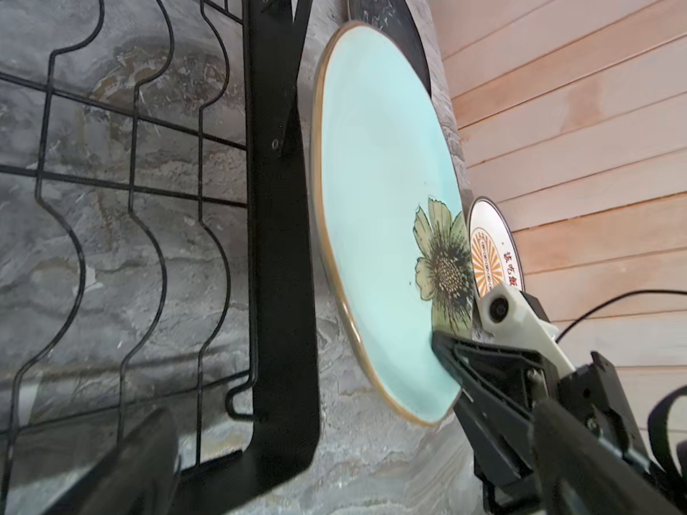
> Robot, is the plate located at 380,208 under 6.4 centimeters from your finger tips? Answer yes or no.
No.
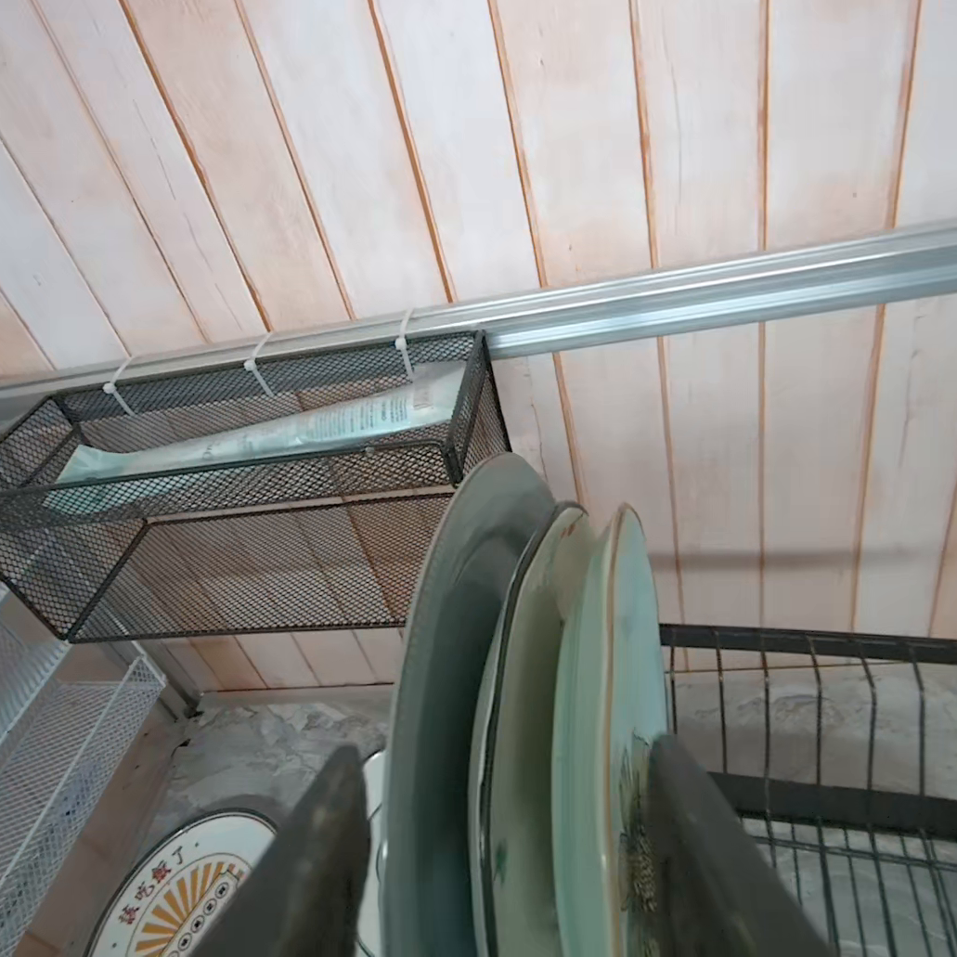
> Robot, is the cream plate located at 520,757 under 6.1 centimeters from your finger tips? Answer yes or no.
No.
